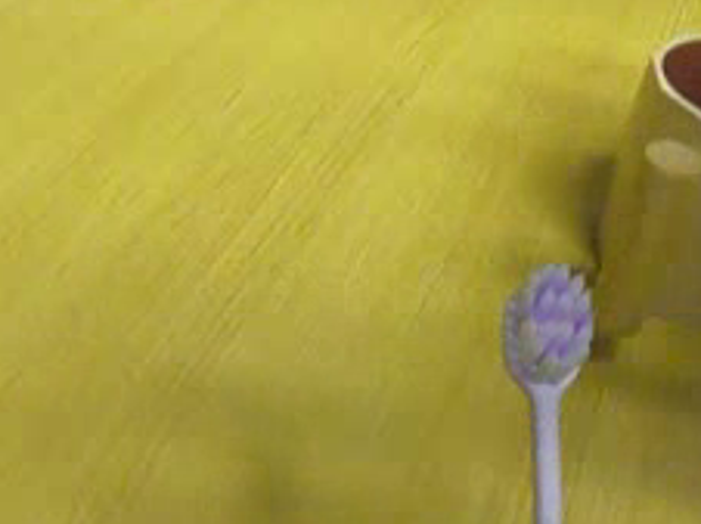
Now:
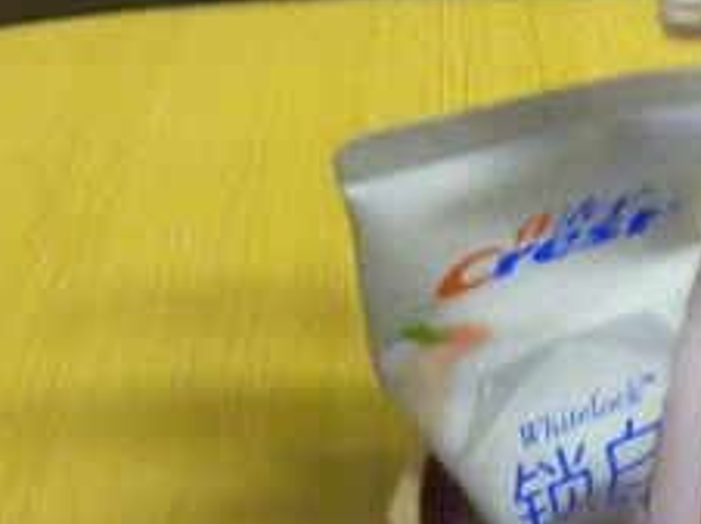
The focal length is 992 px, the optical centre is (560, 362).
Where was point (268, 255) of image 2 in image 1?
[553, 73]
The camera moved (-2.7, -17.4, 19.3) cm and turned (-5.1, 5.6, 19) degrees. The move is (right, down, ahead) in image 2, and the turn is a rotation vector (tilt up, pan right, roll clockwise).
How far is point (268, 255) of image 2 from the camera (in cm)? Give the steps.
In image 1: (553, 73)
Lens distortion: too large to triangulate
Depth ≈ 29.1 cm
